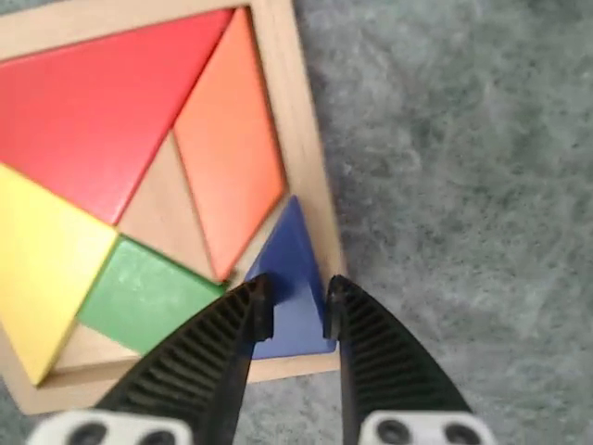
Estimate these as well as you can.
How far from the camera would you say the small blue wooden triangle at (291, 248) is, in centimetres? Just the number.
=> 11.8
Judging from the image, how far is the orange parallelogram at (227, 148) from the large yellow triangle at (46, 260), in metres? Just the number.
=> 0.065
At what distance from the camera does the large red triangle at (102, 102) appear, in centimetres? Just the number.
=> 10.9
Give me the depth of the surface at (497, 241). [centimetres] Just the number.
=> 12.7
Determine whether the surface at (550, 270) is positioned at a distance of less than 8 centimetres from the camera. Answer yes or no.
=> No.
